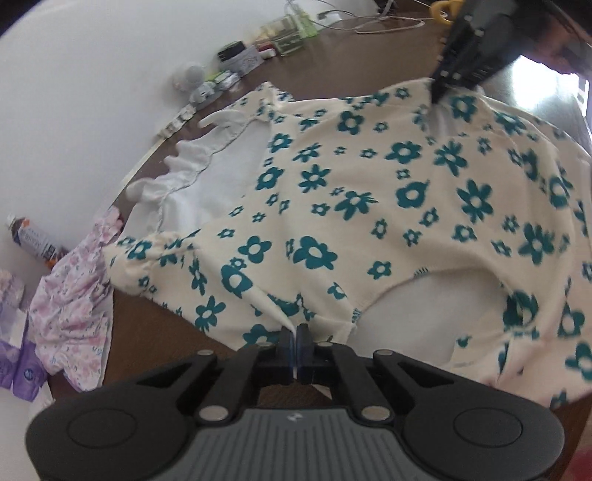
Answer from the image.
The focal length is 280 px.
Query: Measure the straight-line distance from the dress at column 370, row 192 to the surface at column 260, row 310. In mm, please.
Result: 111 mm.
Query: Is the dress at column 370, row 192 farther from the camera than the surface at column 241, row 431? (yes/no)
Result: Yes.
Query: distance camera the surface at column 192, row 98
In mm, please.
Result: 573 mm.
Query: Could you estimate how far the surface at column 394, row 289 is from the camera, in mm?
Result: 154 mm.
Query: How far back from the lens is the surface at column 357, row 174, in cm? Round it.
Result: 20 cm.
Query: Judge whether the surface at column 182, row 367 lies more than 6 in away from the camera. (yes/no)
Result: No.
